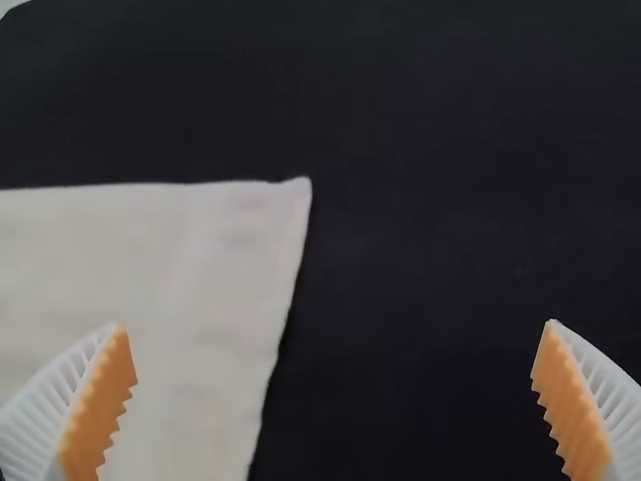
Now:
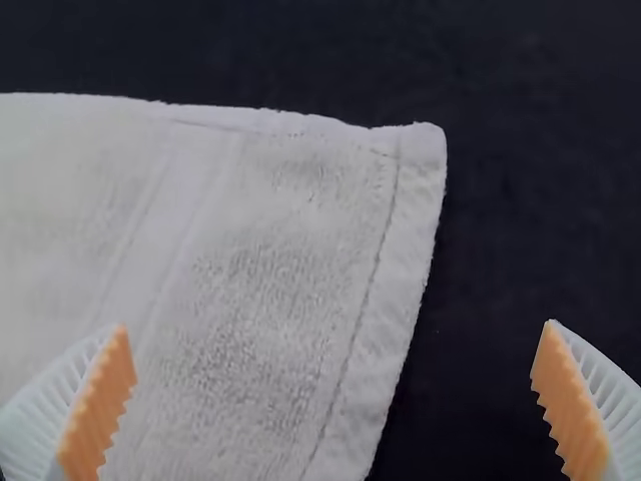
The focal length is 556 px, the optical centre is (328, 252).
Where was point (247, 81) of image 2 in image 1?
[219, 171]
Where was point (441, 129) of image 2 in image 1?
[310, 179]
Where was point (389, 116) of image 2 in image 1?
[286, 179]
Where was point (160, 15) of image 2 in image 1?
[163, 138]
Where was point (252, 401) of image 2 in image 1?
[239, 300]
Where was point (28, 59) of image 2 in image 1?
[82, 167]
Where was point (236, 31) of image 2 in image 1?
[208, 145]
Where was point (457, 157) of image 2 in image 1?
[317, 192]
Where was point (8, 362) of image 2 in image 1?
[117, 315]
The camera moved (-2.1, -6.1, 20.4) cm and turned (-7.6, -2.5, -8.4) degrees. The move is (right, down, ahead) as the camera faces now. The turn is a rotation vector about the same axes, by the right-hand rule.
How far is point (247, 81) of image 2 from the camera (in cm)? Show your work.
Same point in image 1: (219, 171)
Lens distortion: too large to triangulate
Depth ≈ 19.6 cm
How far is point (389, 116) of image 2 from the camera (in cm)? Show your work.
Same point in image 1: (286, 179)
Lens distortion: small
Without the rotation = (286, 179) rotated by (7.6, 2.5, 8.4) degrees = (326, 99)
Parallax in x = 326 - 389 = -63 px
Pixels from centre = 326 - 328 = -2 px
Depth = (focal length * move right - pixels from centre * move ahead) / parallax = (556 * (-2.1) - (-2) * 20.4) / (-63) = (-1167.6 - (-40.8)) / (-63) = -1126.8 / (-63) = 17.9 cm
